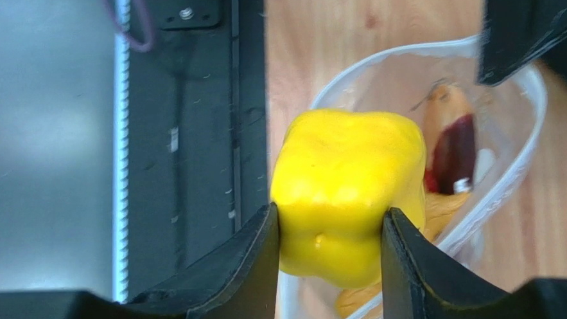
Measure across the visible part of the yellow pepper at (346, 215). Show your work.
Real span ≈ 6.8 cm
Edge pixels: (346, 287), (348, 112)
Apparent span = √((348 - 346)² + (287 - 112)²) = 175 px
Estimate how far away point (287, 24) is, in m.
0.457
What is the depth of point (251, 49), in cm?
46.1
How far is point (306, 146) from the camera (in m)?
0.154
